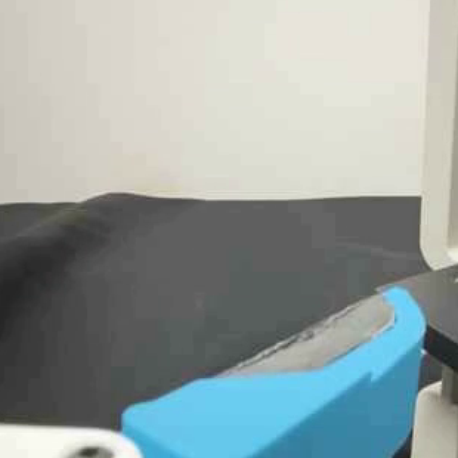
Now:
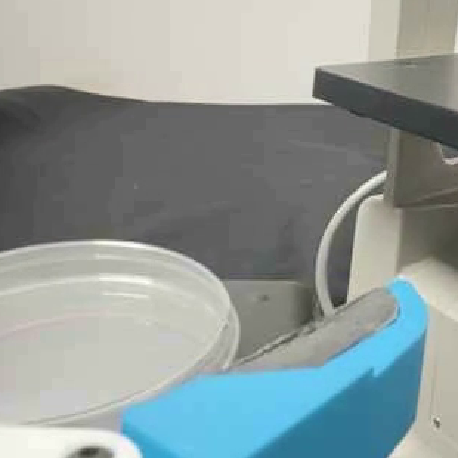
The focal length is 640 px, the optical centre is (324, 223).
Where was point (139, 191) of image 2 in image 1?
[202, 312]
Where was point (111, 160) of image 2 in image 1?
[175, 277]
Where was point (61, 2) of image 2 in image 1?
[127, 118]
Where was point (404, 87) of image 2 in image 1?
[454, 325]
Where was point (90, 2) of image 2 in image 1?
[154, 117]
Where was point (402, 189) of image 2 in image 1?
out of view
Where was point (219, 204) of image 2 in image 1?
[277, 325]
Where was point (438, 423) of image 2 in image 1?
out of view
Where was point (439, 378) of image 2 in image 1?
out of view
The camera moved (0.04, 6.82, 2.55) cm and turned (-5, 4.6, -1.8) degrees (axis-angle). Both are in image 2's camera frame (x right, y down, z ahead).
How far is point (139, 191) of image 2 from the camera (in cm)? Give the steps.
Match in image 1: (202, 312)
Lens distortion: small
With the camera's turn undone = (202, 312) rotated by (5, -4.6, 1.8) degrees = (147, 252)
Shift in y = 252 - 191 = 61 px
Pixels from centre = 252 - 223 = 29 px
Depth = (focal length * move down - pixels from centre * move ahead) / shift = (640 * 6.82 - 29 * 2.55) / 61 = (4364.8 - 73.95) / 61 = 4290.85 / 61 = 70.3 cm
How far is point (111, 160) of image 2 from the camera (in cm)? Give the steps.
Match in image 1: (175, 277)
Lens distortion: small
With the camera's turn undone = (175, 277) rotated by (5, -4.6, 1.8) degrees = (119, 216)
Shift in y = 216 - 160 = 56 px
Pixels from centre = 216 - 223 = -7 px
Depth = (focal length * move down - pixels from centre * move ahead) / shift = (640 * 6.82 - (-7) * 2.55) / 56 = (4364.8 - (-17.85)) / 56 = 4382.65 / 56 = 78.3 cm
